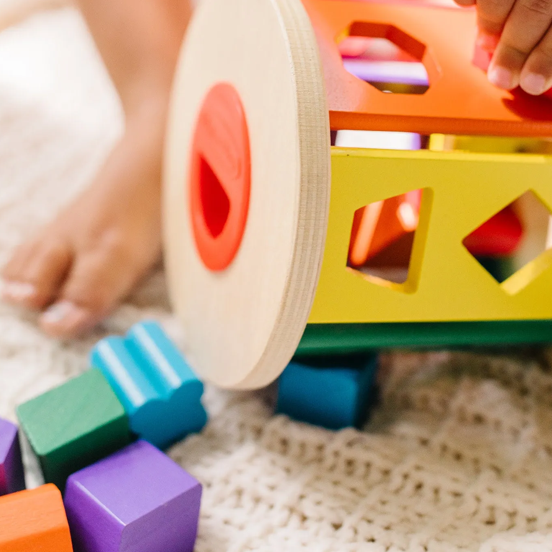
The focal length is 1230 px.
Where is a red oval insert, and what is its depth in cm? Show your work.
Position in the image: (220, 176)
Edges: (216, 268), (223, 81)
Size in pixels = sqrt((223 - 216)^2 + (268 - 81)^2) = 187 px
Actual size ≈ 5.9 cm
Depth = focal length * actual size / size in pixels = 1230 * 5.9 / 187 = 38.8 cm
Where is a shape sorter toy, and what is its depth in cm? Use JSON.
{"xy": [444, 183], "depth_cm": 35.6}
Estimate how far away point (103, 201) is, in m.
0.46
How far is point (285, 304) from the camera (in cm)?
33.4
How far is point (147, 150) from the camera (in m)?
0.47
